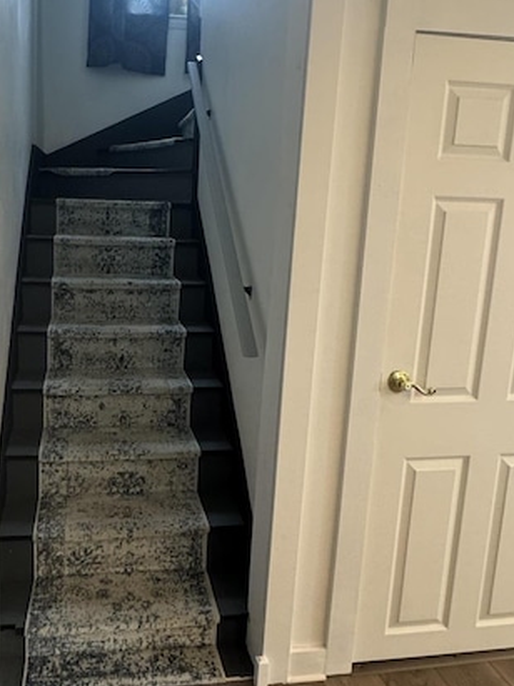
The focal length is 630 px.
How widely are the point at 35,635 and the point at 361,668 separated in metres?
1.05

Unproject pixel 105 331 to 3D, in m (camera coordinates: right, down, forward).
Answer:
(-0.66, -0.06, 2.65)

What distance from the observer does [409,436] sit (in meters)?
2.02

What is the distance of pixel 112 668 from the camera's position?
6.53 feet

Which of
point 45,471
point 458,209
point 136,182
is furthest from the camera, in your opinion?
point 136,182

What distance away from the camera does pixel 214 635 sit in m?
2.15

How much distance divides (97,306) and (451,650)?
187cm

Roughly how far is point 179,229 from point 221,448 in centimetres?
138

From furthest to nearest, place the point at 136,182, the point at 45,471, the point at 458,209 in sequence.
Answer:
the point at 136,182
the point at 45,471
the point at 458,209

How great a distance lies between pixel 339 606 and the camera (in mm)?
2068

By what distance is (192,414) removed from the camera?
8.63 feet

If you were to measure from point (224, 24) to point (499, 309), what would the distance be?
188 centimetres

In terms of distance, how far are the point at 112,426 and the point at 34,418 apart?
315 mm

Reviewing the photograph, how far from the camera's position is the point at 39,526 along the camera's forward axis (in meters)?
2.18

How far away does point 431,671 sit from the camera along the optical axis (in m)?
2.23

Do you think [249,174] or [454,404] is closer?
[454,404]

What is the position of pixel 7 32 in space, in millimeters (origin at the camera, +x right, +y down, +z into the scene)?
(-952, -1190, 2203)

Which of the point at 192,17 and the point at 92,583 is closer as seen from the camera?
the point at 92,583

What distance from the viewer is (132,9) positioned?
3.96 meters

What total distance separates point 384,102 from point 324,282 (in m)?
0.50

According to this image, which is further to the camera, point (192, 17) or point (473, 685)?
point (192, 17)

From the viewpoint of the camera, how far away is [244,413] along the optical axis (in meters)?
2.45

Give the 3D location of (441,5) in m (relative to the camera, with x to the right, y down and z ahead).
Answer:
(0.47, -0.89, 1.69)
